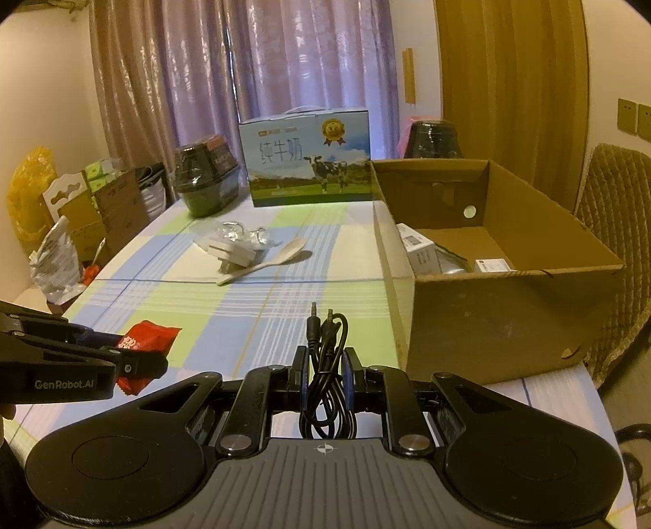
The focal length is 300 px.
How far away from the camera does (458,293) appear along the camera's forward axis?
0.618ft

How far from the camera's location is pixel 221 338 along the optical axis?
348 millimetres

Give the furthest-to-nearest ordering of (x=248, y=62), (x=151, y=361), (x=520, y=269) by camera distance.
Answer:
1. (x=248, y=62)
2. (x=520, y=269)
3. (x=151, y=361)

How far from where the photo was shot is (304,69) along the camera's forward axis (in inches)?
48.56

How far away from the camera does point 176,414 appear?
0.203 ft

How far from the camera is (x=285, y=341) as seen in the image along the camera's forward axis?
1.103ft

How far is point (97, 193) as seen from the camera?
37.35 inches

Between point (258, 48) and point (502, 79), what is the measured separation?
1.184 meters

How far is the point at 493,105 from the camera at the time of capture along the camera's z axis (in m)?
0.603

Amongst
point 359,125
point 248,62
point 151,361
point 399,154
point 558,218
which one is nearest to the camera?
point 151,361

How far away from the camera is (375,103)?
1283 millimetres

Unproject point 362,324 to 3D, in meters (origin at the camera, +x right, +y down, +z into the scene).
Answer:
(0.044, 0.048, 0.347)

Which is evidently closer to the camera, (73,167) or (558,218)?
(558,218)

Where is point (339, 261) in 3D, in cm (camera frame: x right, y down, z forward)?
(2.3, -3.1, 45.8)

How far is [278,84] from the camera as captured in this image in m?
1.289

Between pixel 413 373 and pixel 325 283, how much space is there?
20.9 cm

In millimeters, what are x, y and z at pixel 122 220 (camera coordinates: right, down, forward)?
(-910, -280, 1133)

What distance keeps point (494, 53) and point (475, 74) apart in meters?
0.089

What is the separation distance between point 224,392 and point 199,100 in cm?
170.4

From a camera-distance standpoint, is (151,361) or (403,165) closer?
(151,361)

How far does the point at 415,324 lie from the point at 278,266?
29.7cm

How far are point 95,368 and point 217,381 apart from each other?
0.272 ft

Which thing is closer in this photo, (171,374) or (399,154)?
(171,374)
